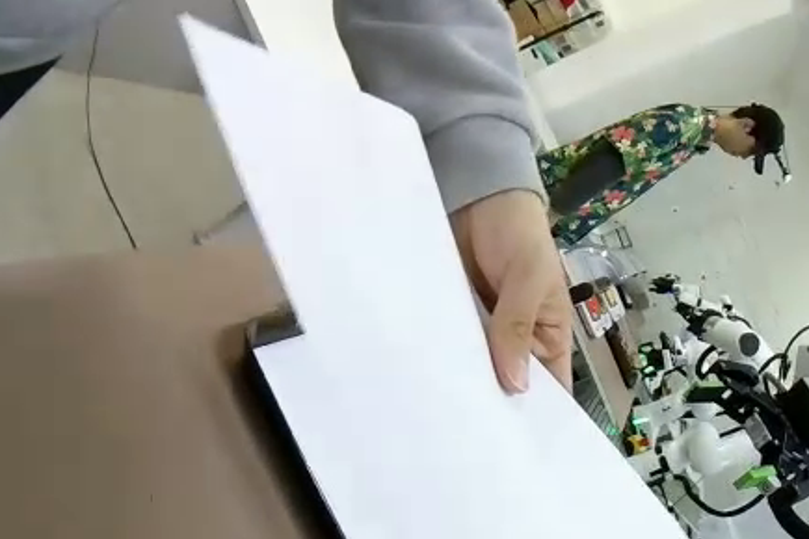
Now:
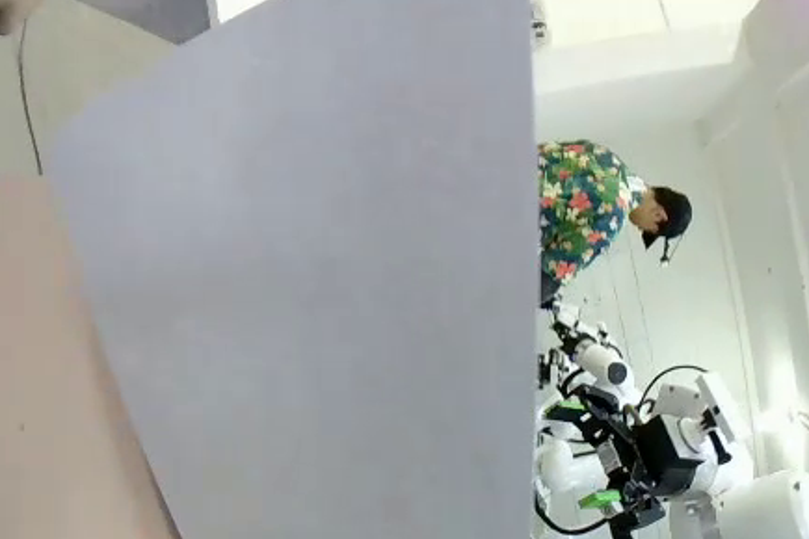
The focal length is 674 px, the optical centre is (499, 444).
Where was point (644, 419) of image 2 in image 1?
[787, 385]
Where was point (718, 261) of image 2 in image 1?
out of view
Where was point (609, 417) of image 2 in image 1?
[750, 390]
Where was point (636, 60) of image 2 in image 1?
[699, 27]
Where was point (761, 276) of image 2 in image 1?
out of view
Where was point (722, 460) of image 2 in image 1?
out of view
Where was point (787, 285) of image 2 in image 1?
out of view
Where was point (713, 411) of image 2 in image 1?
out of view
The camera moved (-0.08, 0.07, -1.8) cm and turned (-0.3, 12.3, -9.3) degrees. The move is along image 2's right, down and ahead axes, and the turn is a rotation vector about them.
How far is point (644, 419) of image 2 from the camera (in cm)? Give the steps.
Same point in image 1: (787, 385)
Lens distortion: too large to triangulate
Estimated depth ≈ 67.5 cm
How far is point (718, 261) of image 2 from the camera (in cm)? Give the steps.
Same point in image 1: out of view, so can't triangulate
Estimated depth ≈ 481.5 cm
